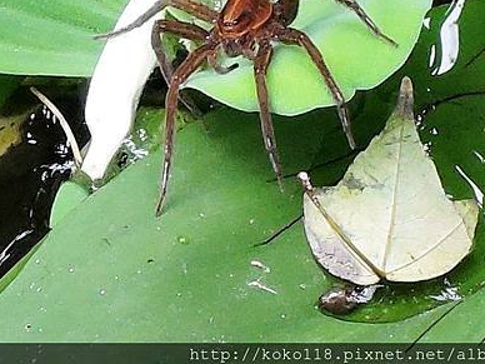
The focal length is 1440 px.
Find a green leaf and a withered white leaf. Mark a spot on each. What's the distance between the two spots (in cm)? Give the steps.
Green leaf: pixel (181, 258), depth ≈ 24.6 cm
Withered white leaf: pixel (390, 210), depth ≈ 24.6 cm
Gap across the image ≈ 3.6 cm
Depth gap = 24.6 − 24.6 = 0.0 cm
Straight-line distance = √(gap across the image² + depth gap²) = √(3.6² + 0.0²) = 3.6 cm
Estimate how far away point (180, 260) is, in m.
0.25
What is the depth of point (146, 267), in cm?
24.4
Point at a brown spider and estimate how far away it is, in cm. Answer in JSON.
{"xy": [249, 26], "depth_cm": 27.3}
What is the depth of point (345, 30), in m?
0.24
